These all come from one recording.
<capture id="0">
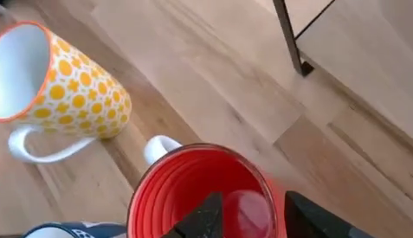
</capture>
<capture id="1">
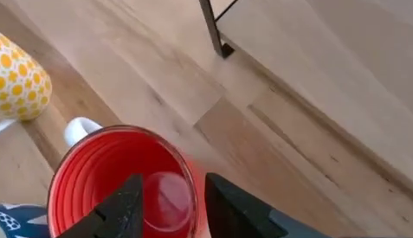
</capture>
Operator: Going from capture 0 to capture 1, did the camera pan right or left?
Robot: right
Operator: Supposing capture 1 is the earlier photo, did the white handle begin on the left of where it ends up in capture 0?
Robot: yes
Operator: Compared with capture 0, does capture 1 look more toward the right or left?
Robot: right
